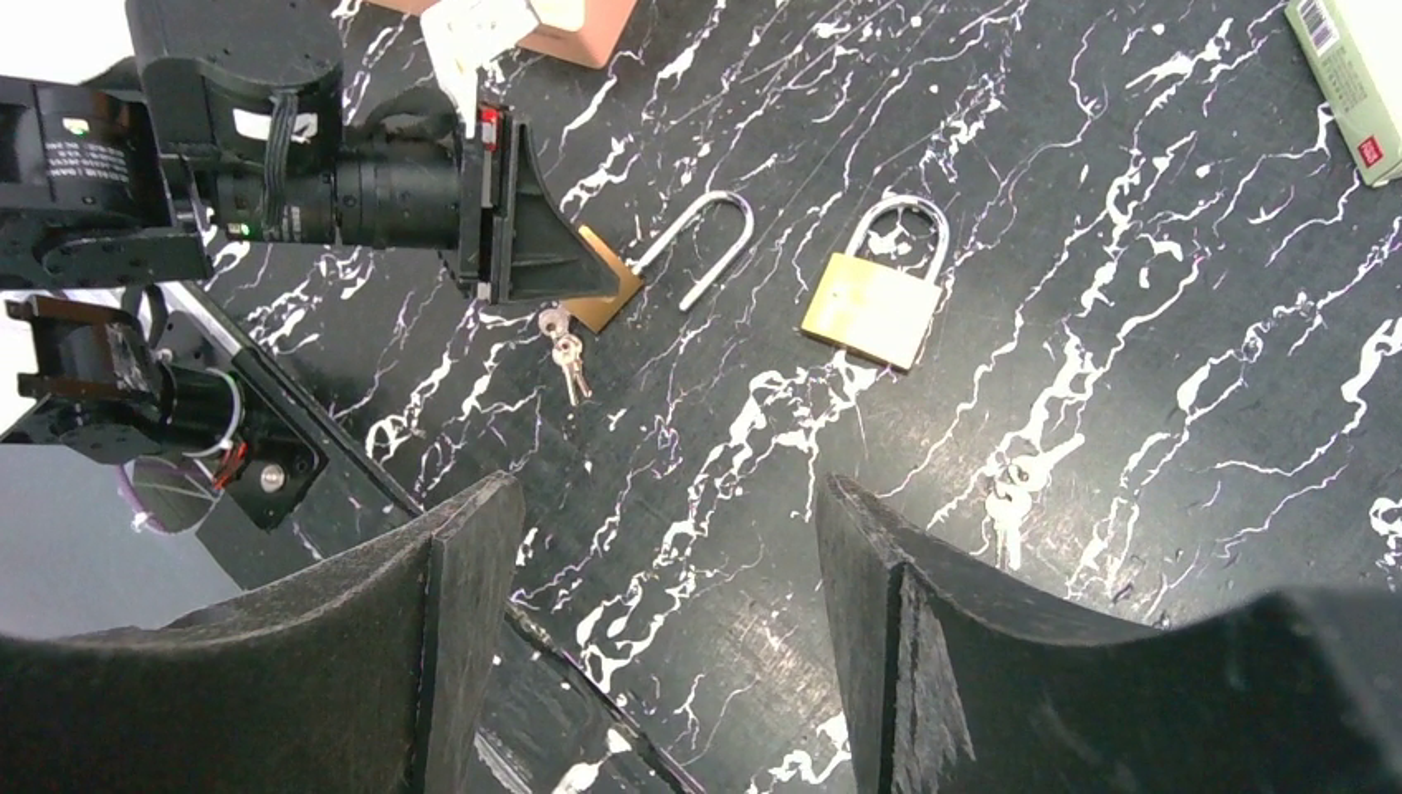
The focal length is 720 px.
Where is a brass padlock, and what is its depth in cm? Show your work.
Position in the image: (873, 306)
Opposite edges: (855, 351), (917, 197)
Size in the image = sqrt((917 - 855)**2 + (351 - 197)**2) = 166 px
Real size ~ 10.2 cm
Distance from the camera = focal length * real size / size in the image = 720 * 10.2 / 166 = 44.2 cm
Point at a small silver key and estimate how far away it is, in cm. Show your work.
Position in the image: (567, 354)
Opposite edges: (561, 336), (586, 398)
Size in the image = sqrt((586 - 561)**2 + (398 - 336)**2) = 67 px
Real size ~ 4.5 cm
Distance from the camera = focal length * real size / size in the image = 720 * 4.5 / 67 = 48.4 cm
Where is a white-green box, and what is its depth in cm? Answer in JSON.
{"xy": [1364, 40], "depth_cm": 35.2}
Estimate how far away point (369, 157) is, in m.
0.335
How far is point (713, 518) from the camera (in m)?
0.430
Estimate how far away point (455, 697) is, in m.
0.108
